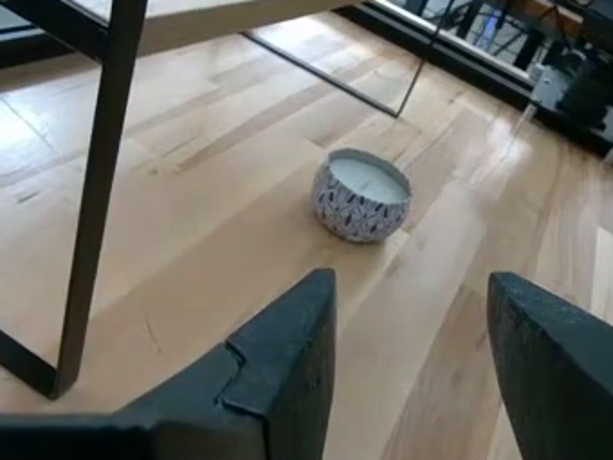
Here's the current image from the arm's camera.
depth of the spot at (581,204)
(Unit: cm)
~53.0 cm
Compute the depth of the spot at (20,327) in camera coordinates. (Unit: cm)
~24.5 cm
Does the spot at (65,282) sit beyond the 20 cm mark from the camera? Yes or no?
yes
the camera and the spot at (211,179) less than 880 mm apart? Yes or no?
yes
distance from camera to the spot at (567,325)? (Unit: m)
~0.078 m
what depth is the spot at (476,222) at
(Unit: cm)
~43.7 cm
